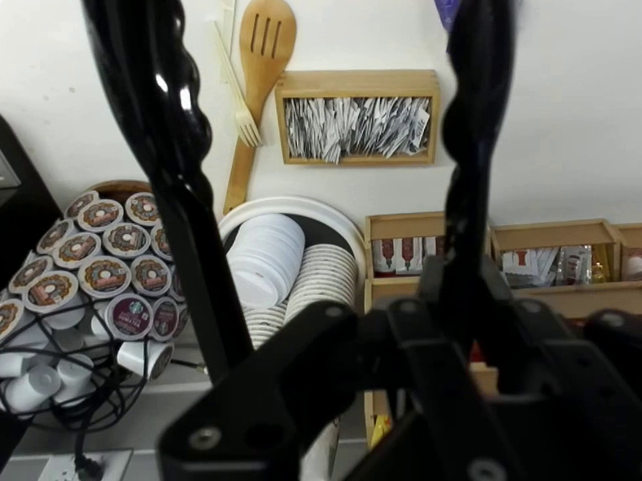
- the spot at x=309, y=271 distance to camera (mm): 649
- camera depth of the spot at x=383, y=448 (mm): 84
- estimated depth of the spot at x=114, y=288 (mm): 535
